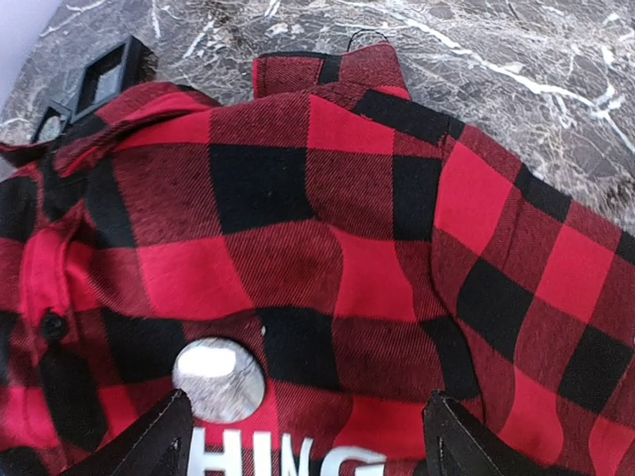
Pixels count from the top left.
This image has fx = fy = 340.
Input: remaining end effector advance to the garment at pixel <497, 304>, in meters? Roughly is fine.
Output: 0.05 meters.
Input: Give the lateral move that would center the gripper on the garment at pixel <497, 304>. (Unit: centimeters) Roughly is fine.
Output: Right 9 centimeters.
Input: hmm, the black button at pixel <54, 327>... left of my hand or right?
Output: Left.
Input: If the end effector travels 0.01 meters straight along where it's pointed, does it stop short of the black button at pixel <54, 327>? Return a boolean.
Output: True
